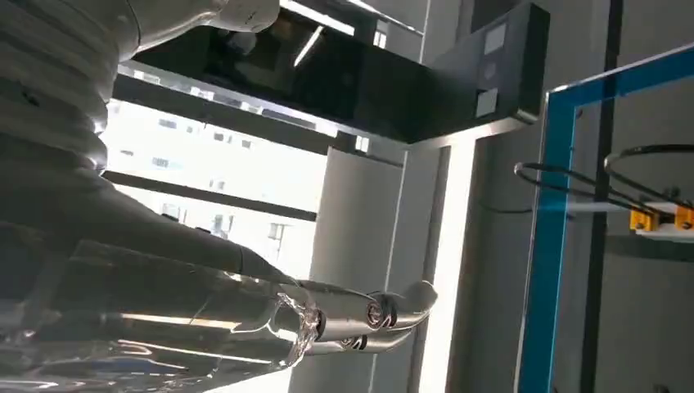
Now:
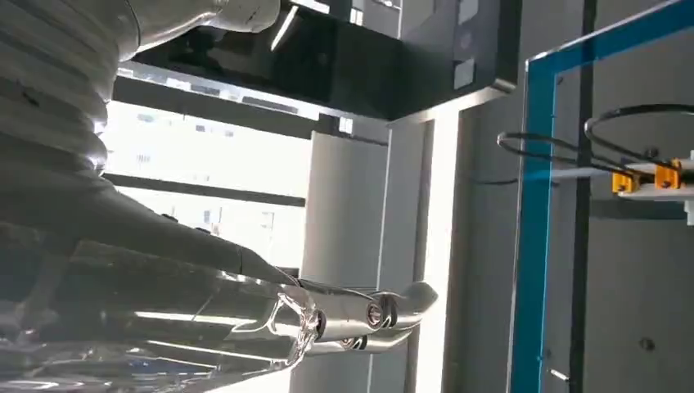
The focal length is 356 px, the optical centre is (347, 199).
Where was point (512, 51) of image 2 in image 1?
[536, 85]
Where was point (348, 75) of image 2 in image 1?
[370, 96]
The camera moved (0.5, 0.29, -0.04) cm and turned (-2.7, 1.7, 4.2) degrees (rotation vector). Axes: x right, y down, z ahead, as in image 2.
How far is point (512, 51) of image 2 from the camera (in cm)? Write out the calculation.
In image 1: (536, 85)
Lens distortion: small
Corrected for the turn = (536, 85) rotated by (2.7, -1.7, -4.2) degrees = (516, 55)
Shift in x = 516 - 512 = 4 px, too small to triangulate
Estimated depth ≈ 38.0 cm
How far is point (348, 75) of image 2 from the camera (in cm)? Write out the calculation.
In image 1: (370, 96)
Lens distortion: small
Corrected for the turn = (370, 96) rotated by (2.7, -1.7, -4.2) degrees = (351, 77)
Shift in x = 351 - 348 = 3 px, too small to triangulate
Estimated depth ≈ 53.7 cm
